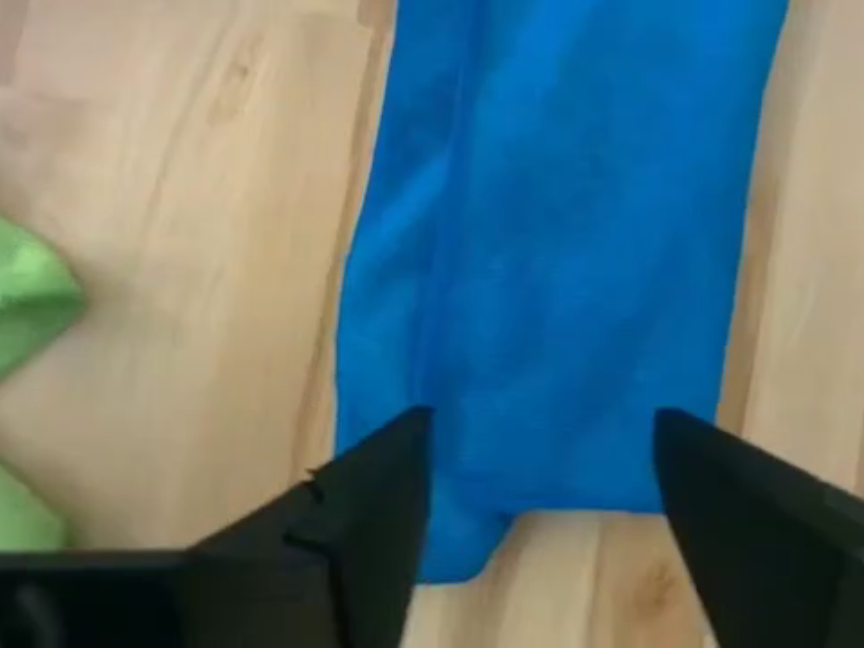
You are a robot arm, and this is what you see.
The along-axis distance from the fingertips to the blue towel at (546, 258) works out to 8.4 centimeters.
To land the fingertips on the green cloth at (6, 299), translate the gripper 14.5 centimeters to the left, 0.9 centimeters up and 5.6 centimeters forward.
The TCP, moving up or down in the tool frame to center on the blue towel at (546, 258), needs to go 1.4 centimeters up.
